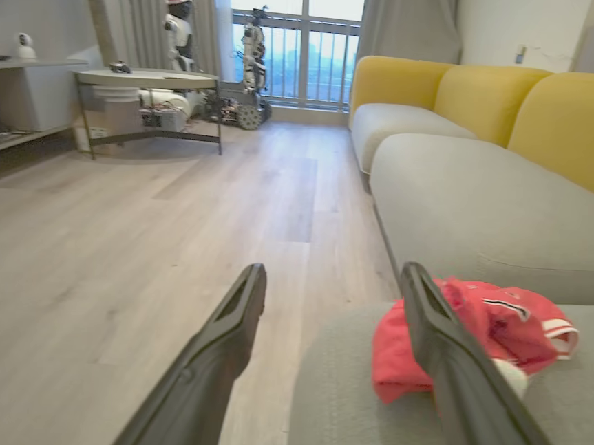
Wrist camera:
depth at point (239, 308) (cm)	10.2
point (333, 146) depth (cm)	267.0
range to point (575, 409) (cm)	28.7
true distance point (151, 373) to point (593, 286) (cm)	87.7
viewer distance to point (151, 373) (cm)	77.2
z offset point (100, 269) from point (593, 286) (cm)	57.2
point (491, 62) depth (from camera) (cm)	229.0
real distance point (575, 409) to point (100, 269) (cm)	118.8
